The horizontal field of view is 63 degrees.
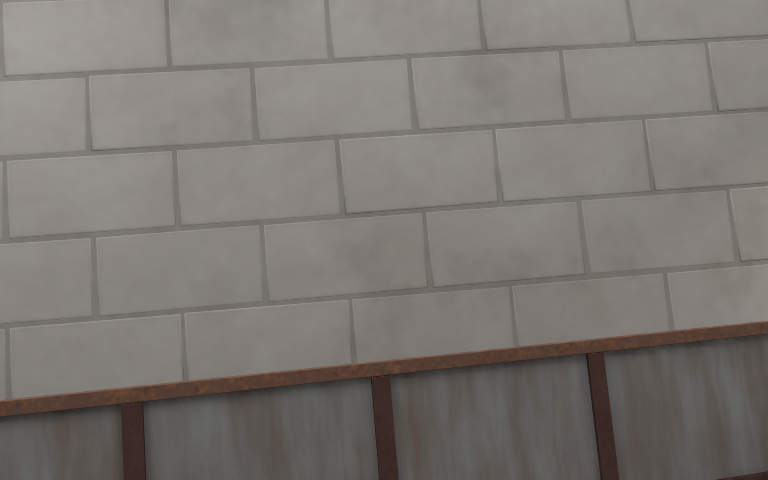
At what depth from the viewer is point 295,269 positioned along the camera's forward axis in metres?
1.718

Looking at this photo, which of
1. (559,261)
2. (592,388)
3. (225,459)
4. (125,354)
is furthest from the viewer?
(559,261)

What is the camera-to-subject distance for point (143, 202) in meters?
1.709

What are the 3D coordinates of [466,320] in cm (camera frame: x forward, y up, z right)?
(173.6, -22.3, 22.8)

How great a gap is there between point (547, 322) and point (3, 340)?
57.36 inches

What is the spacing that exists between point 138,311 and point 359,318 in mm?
590

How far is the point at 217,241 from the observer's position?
1712 millimetres

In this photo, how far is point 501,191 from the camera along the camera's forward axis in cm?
178.6

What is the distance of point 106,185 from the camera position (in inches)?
67.22

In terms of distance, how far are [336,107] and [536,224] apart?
657 millimetres

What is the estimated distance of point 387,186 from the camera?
1.762 m

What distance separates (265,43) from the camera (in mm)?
1786

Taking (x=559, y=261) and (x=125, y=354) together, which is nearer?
(x=125, y=354)

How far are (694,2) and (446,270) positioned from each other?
1.117 m

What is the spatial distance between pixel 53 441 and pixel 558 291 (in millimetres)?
1279

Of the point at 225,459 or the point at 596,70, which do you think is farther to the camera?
the point at 596,70

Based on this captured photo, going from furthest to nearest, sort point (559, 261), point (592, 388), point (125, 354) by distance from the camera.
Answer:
point (559, 261)
point (125, 354)
point (592, 388)

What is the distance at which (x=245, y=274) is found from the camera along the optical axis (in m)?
1.707

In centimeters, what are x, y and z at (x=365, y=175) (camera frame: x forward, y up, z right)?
(176.1, 18.1, -5.2)

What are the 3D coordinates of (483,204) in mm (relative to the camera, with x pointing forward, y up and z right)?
(1778, 101, 282)

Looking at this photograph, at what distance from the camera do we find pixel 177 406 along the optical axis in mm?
1255

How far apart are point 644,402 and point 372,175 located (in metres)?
0.899

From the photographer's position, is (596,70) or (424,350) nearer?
(424,350)
